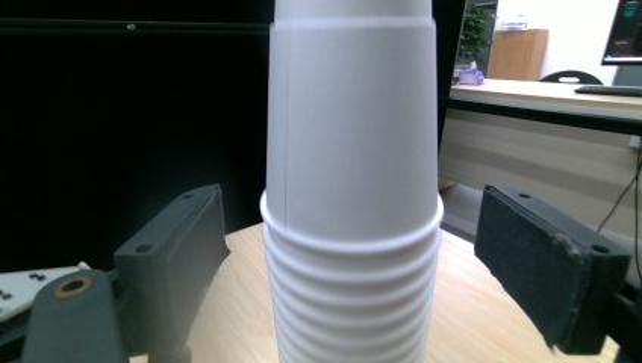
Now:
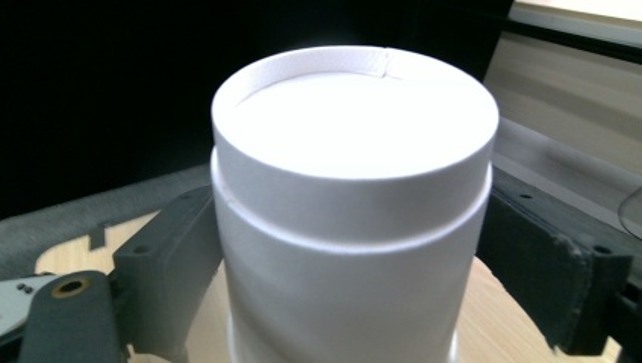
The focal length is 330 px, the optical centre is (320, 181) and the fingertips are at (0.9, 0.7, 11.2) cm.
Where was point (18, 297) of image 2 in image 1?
[29, 284]
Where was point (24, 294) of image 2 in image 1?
[37, 281]
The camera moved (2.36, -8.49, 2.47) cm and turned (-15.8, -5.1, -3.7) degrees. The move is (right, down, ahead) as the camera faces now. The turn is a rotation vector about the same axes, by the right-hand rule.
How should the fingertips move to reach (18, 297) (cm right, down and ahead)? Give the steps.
In image 1: (29, 284)
Lens distortion: small
With the camera's turn undone = (29, 284) rotated by (15.8, 5.1, 3.7) degrees = (84, 170)
Disparity in y = 170 - 297 = -127 px
Pixels from centre = 170 - 181 = -11 px
Depth = (focal length * move down - pixels from centre * move ahead) / disparity = (330 * (-8.49) - (-11) * 2.47) / (-127) = (-2801.7 - (-27.17)) / (-127) = -2774.53 / (-127) = 21.8 cm
Right of the camera ~ -20.1 cm
Down from the camera ~ 7.7 cm
Offset = (right, down, depth) - fingertips = (-20.1, 7.7, 21.8) - (0.9, 0.7, 11.2) = (-21.0, 7.0, 10.6) cm
Between the fingers? no
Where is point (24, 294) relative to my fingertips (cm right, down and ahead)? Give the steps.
In image 1: (37, 281)
Lens distortion: small
With the camera's turn undone = (37, 281) rotated by (15.8, 5.1, 3.7) degrees = (90, 168)
Disparity in y = 168 - 294 = -126 px
Pixels from centre = 168 - 181 = -13 px
Depth = (focal length * move down - pixels from centre * move ahead) / disparity = (330 * (-8.49) - (-13) * 2.47) / (-126) = (-2801.7 - (-32.11)) / (-126) = -2769.59 / (-126) = 22.0 cm
Right of the camera ~ -19.9 cm
Down from the camera ~ 7.6 cm
Offset = (right, down, depth) - fingertips = (-19.9, 7.6, 22.0) - (0.9, 0.7, 11.2) = (-20.8, 6.9, 10.8) cm
Between the fingers? no
